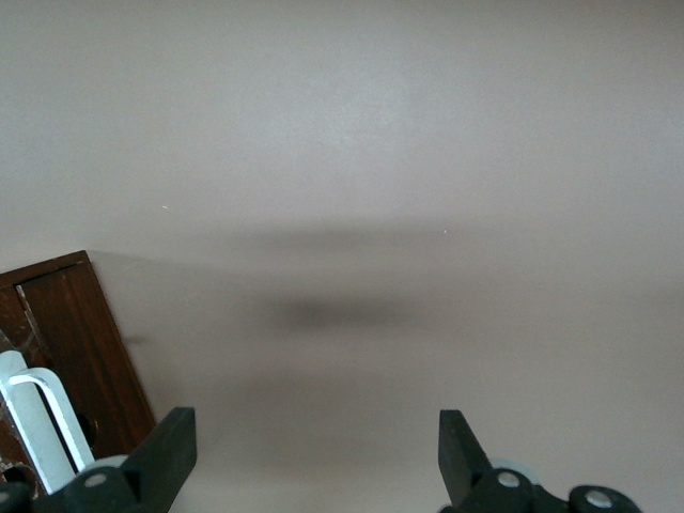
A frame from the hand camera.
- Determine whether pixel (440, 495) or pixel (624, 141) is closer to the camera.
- pixel (624, 141)
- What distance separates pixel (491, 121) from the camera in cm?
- 45.4cm
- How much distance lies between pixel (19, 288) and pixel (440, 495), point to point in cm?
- 57.1cm
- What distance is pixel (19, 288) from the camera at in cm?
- 39.2cm
